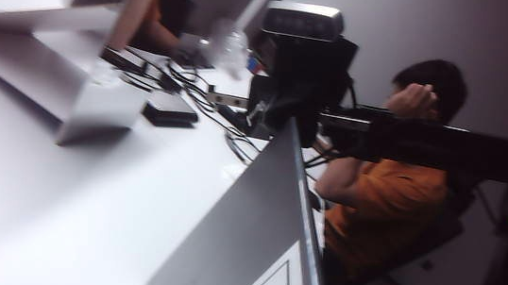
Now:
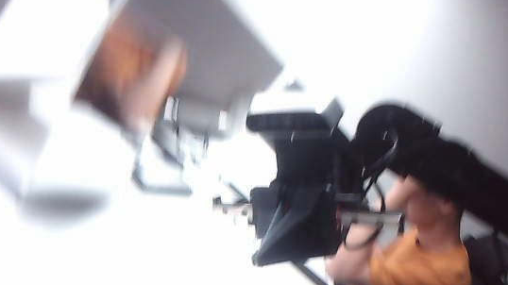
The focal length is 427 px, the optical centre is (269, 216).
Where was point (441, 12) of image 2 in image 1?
out of view
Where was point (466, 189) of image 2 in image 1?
moved
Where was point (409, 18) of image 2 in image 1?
out of view
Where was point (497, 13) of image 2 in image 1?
out of view
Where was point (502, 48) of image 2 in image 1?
out of view
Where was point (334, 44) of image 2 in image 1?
out of view
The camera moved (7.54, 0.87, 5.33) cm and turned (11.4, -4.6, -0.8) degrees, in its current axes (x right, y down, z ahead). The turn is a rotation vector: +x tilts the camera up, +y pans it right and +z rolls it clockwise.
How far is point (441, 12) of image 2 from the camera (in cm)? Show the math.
Match in image 1: out of view, so can't triangulate
Estimated depth ≈ 212.1 cm
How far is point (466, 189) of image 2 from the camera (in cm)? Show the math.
Match in image 1: it moved, so can't triangulate
Estimated depth ≈ 40.1 cm
